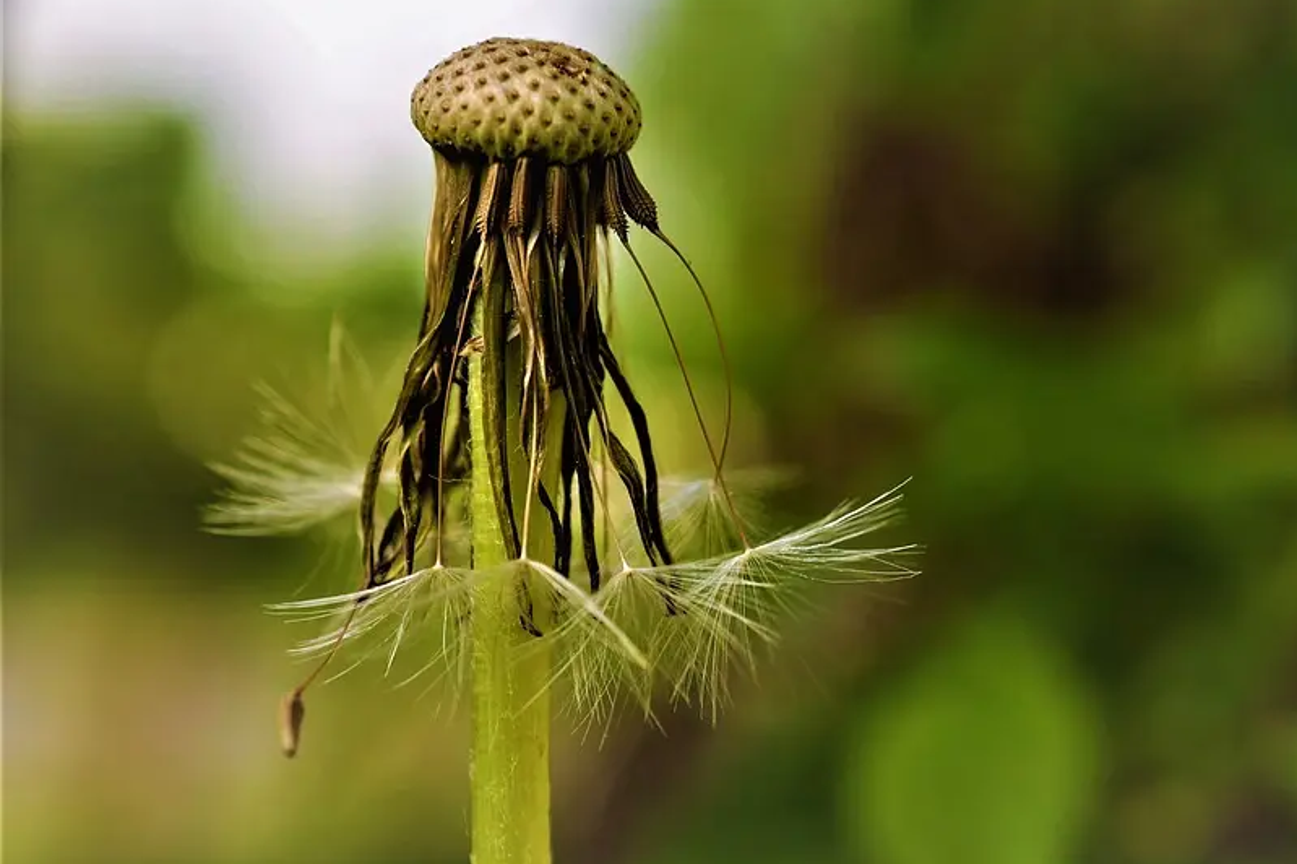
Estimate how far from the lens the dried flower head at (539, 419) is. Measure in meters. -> The dried flower head at (539, 419) is at a depth of 0.069 m.
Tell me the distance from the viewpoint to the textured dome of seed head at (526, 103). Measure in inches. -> From the lens, the textured dome of seed head at (526, 103) is about 2.6 in away.
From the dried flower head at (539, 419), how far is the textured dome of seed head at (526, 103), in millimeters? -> Between the dried flower head at (539, 419) and the textured dome of seed head at (526, 103), the distance is 14 mm.
